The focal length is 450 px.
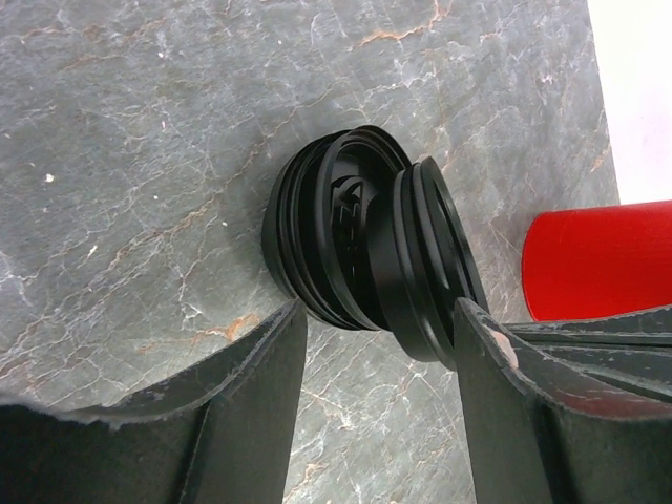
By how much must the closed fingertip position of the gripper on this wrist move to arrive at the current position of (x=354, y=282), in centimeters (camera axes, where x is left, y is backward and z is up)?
(0.7, -2.8, 0.7)

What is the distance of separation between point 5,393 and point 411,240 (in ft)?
0.459

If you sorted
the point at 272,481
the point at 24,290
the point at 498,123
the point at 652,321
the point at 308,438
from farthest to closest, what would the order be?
the point at 498,123 > the point at 308,438 > the point at 24,290 > the point at 652,321 > the point at 272,481

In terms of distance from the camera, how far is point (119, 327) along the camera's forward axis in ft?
0.575

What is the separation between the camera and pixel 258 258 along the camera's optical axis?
21.1 cm

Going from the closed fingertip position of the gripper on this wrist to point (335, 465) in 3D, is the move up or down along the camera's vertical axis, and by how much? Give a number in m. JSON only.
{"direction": "down", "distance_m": 0.091}

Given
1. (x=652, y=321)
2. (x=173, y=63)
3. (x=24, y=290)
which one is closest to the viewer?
(x=652, y=321)

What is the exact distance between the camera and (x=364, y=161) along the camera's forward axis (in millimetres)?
196

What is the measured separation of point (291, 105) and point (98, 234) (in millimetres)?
104

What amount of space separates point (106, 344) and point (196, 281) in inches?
1.54

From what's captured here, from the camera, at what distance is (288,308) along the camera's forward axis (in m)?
0.137

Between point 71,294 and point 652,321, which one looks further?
point 71,294

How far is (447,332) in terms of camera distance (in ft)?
0.523

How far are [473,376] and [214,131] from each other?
148 mm

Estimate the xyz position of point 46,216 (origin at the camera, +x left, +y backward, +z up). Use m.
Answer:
(0.097, -0.163, 0.012)

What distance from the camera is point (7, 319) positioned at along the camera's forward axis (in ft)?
0.511

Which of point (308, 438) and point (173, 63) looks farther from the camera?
point (308, 438)

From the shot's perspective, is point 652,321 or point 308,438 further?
point 308,438

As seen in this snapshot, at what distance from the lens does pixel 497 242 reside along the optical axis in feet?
1.088

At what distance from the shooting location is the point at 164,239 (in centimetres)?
18.6

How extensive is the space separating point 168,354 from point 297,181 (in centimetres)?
8.5

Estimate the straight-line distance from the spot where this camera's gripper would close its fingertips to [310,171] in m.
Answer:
0.062

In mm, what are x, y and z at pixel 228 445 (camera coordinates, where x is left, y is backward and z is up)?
(17, -76, -31)

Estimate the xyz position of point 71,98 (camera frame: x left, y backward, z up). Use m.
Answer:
(0.092, -0.168, 0.054)

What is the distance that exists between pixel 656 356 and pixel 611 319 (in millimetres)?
17

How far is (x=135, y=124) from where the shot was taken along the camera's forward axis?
18.0cm

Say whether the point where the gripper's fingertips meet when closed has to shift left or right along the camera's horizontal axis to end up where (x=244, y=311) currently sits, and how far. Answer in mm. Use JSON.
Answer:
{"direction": "left", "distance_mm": 54}
